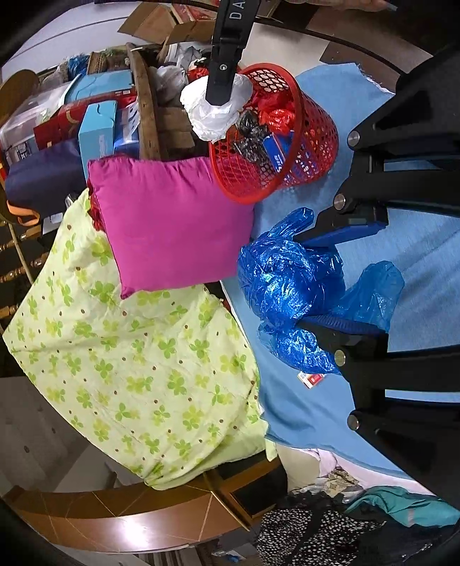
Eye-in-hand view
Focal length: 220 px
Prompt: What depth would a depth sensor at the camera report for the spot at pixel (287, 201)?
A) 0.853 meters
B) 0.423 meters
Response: B

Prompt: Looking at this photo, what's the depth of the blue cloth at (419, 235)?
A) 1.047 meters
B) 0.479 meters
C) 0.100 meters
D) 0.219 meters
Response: D

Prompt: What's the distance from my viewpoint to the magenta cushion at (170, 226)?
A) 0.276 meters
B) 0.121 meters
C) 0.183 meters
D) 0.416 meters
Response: D

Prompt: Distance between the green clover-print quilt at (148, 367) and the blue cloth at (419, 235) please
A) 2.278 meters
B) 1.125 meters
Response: B

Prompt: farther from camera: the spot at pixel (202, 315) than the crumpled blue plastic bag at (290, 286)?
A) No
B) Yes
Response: B

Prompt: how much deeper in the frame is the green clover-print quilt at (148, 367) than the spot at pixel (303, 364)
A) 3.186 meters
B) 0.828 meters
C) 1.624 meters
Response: B

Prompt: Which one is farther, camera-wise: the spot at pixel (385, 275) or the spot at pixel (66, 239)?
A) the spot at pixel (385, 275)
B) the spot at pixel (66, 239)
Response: B

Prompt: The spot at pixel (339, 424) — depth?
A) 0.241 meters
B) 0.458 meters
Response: B

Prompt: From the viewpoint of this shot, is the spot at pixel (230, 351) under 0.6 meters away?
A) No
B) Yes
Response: A

